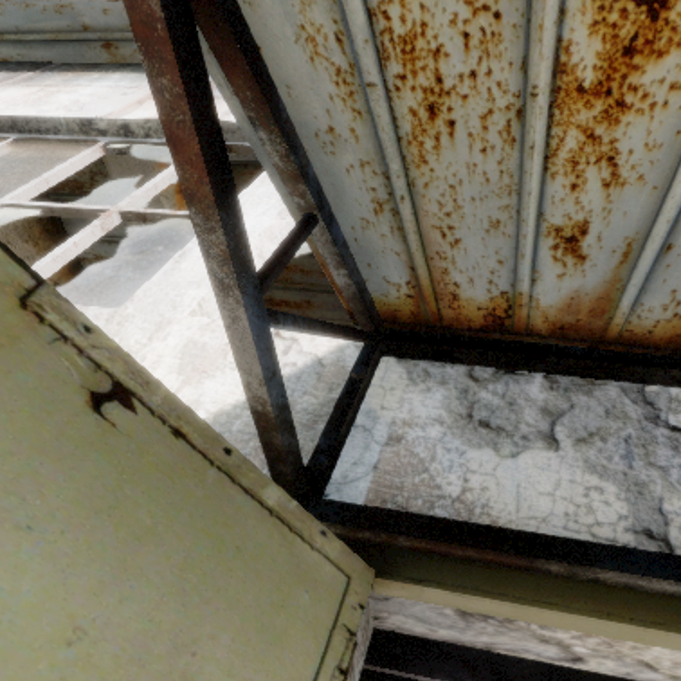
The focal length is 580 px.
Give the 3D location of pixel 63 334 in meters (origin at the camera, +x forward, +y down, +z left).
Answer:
(1.16, 0.00, 0.51)

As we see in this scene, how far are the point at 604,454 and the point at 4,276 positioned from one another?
1.63m

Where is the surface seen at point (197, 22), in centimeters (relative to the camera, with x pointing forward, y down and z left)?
(110, -53, 23)

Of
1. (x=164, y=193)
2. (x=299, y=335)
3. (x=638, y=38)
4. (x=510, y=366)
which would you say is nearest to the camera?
(x=638, y=38)

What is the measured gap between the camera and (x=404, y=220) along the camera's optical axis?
1.60m

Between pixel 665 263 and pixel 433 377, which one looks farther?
pixel 433 377

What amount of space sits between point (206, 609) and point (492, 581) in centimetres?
74

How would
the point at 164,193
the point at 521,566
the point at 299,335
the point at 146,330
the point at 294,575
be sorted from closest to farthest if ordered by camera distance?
1. the point at 294,575
2. the point at 521,566
3. the point at 299,335
4. the point at 146,330
5. the point at 164,193

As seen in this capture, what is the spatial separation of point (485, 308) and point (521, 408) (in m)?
0.37

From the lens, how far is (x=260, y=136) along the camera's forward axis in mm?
1327

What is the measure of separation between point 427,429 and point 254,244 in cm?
173

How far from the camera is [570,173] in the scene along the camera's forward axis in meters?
1.27

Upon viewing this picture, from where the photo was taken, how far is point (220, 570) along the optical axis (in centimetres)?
116

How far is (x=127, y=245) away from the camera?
28.8 feet

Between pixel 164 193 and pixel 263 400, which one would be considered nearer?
pixel 263 400

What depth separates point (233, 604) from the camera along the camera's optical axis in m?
1.15

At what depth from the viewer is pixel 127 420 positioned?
3.82ft

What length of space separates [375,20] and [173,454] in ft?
2.91

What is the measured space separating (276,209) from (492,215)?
223cm

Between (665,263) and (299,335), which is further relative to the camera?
(299,335)

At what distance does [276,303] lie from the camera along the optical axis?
858cm

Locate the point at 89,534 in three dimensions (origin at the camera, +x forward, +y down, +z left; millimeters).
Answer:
(1022, 340, 429)

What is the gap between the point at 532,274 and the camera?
169 cm
